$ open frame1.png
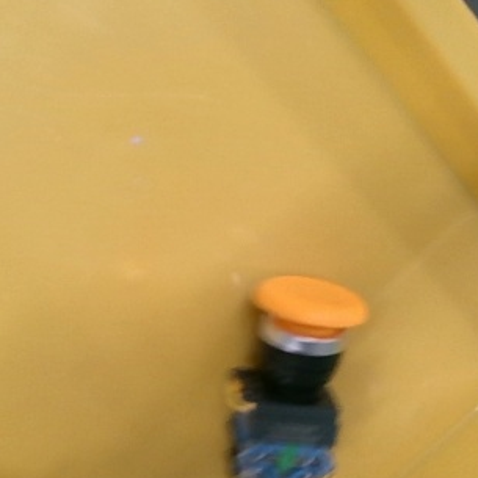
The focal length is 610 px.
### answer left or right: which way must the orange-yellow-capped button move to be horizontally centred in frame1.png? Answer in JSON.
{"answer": "left"}

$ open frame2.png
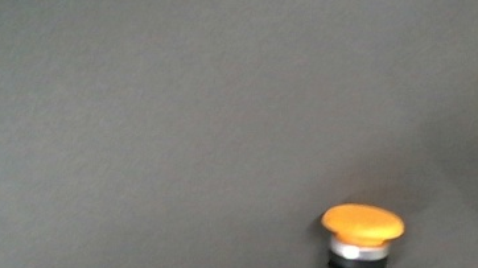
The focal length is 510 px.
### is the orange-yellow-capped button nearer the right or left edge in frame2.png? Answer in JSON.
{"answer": "right"}

